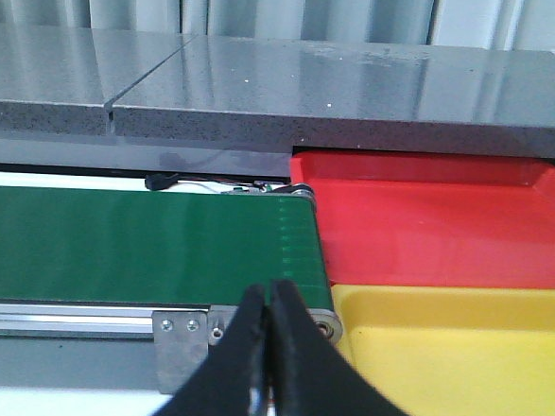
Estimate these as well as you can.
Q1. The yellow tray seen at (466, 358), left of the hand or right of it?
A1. Right

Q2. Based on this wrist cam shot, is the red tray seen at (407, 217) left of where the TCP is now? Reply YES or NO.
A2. NO

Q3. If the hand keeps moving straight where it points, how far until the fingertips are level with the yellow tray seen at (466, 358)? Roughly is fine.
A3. 18 cm

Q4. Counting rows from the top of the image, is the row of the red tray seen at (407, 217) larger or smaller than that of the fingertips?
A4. Smaller

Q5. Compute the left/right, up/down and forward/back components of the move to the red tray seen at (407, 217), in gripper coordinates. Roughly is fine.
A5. 15 cm right, then 14 cm down, then 38 cm forward

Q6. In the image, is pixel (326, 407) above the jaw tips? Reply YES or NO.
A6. NO

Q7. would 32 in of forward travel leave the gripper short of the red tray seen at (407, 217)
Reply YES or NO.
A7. NO

